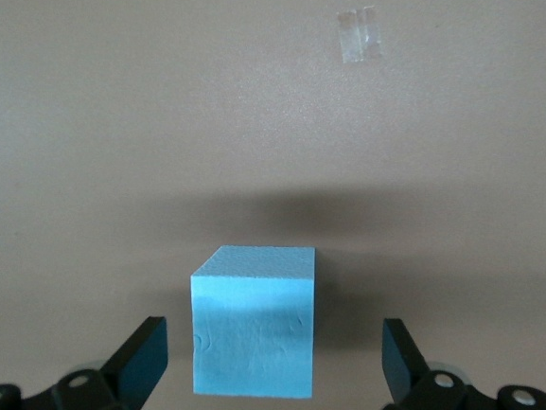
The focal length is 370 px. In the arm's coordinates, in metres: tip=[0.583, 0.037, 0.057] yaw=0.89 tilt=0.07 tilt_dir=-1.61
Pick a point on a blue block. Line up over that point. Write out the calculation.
Blue block: pixel (254, 329)
Spot straight below the gripper: (278, 314)
Gap right in the picture: about -0.013 m
Gap up in the picture: about -0.008 m
Picture right, in the arm's axes = (cos(yaw), sin(yaw)) = (cos(0.89), sin(0.89)) = (0.629, 0.777)
Picture up, in the arm's axes = (-sin(yaw), cos(yaw)) = (-0.777, 0.629)
Move = gap right * picture right + gap up * picture up = -0.013 * (0.629, 0.777) + (-0.008) * (-0.777, 0.629) = (-0.002, -0.015) m
New position = tip + move = (0.583, 0.037) + (-0.002, -0.015) = (0.581, 0.022) m
Distance to move = sqrt((-0.002)^2 + (-0.015)^2) = 0.015 m
Lined up to begin with (within 0.02 m)? 0.015 < 0.02, so yes
